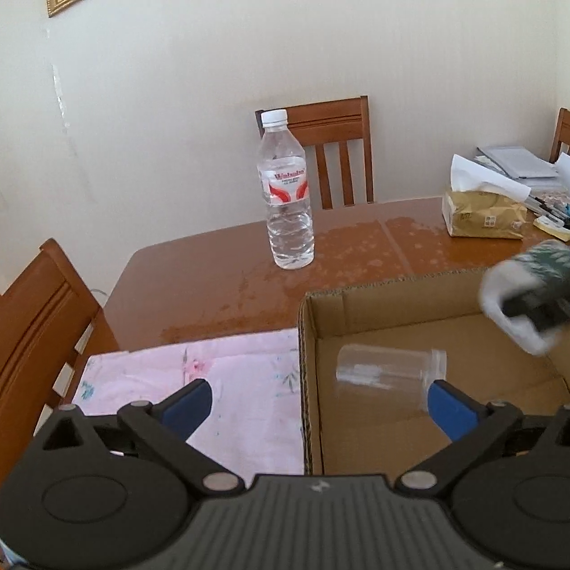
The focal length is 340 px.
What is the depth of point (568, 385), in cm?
25.0
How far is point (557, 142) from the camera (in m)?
1.064
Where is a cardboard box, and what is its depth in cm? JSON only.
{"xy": [352, 434], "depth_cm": 26.3}
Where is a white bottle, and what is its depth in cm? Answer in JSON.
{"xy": [282, 163], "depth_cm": 38.3}
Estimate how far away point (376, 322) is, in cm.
34.8
